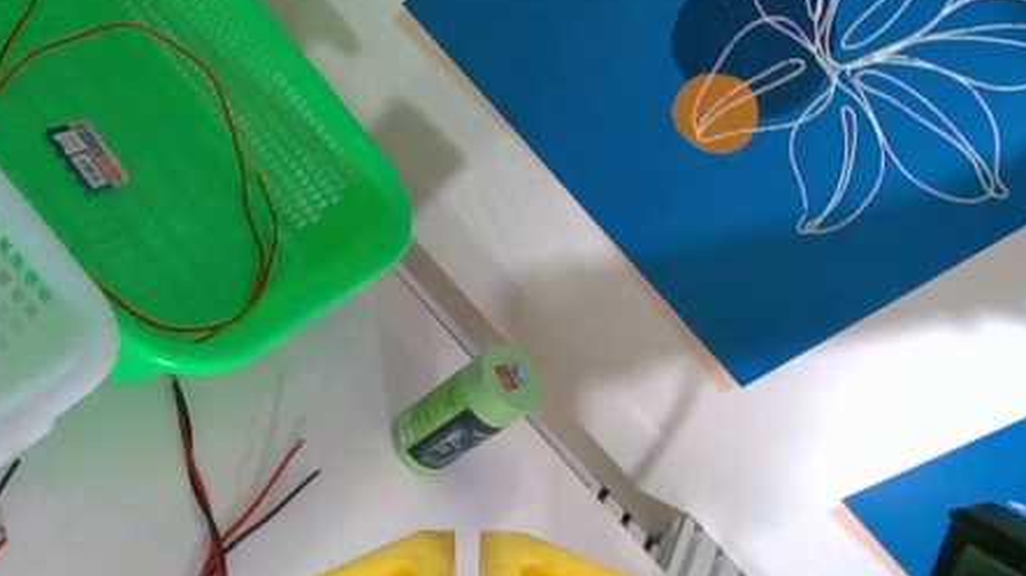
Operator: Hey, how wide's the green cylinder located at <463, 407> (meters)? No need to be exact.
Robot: About 0.05 m
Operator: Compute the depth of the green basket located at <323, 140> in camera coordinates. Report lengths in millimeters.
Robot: About 660 mm
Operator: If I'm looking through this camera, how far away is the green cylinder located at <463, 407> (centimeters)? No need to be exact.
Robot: About 60 cm
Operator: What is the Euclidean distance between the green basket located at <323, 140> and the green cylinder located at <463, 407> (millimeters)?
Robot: About 216 mm
